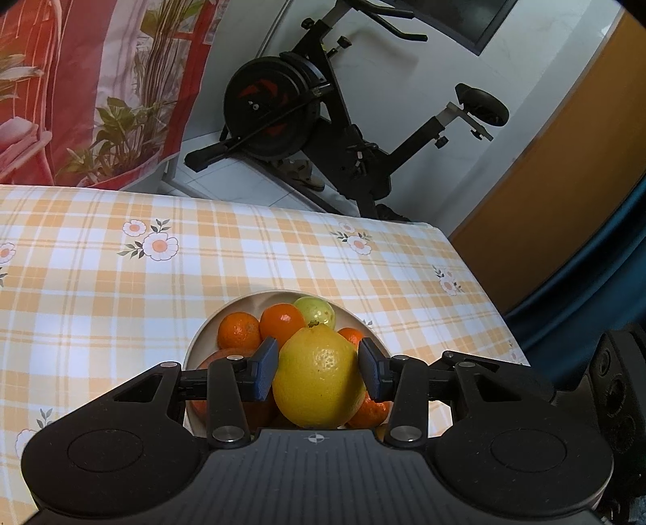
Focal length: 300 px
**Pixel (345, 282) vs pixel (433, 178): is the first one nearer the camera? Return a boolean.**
True

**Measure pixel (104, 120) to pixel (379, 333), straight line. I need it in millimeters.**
About 672 mm

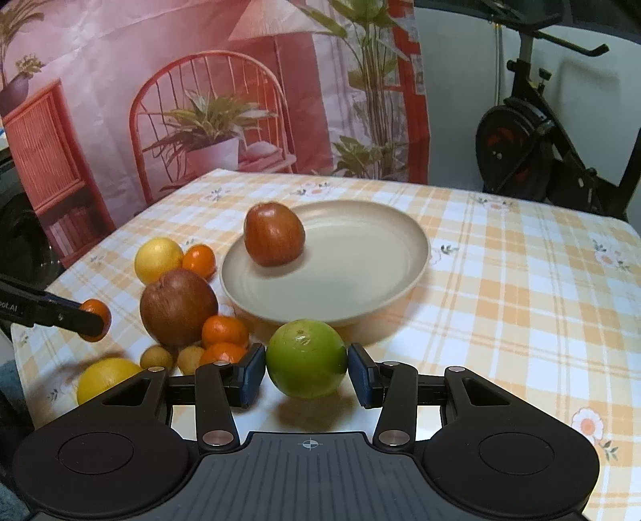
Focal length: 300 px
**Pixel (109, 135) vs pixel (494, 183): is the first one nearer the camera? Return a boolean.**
True

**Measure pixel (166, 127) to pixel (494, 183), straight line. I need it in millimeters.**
About 1339 mm

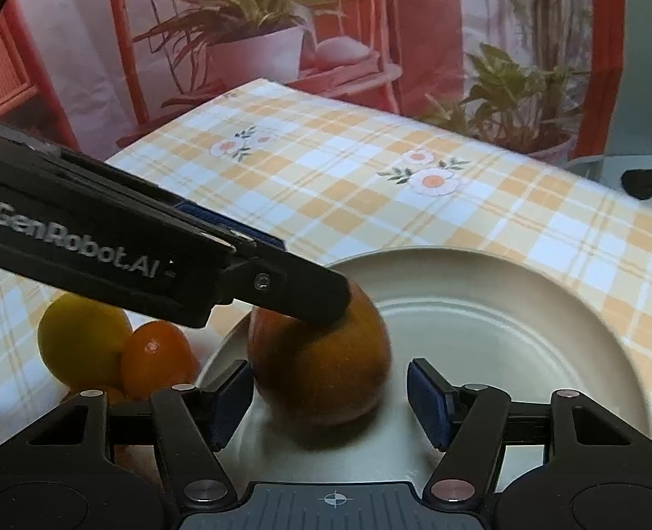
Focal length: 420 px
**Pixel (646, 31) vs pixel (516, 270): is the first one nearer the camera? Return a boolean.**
False

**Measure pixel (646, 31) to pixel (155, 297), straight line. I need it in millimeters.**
About 1387 mm

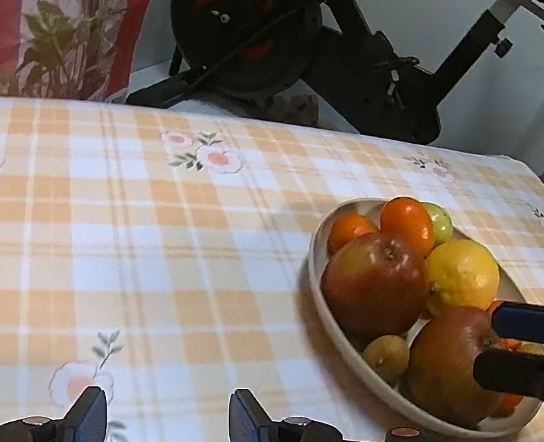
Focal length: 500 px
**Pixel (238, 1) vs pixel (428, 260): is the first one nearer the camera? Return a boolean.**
False

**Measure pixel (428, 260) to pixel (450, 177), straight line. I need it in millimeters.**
About 251 mm

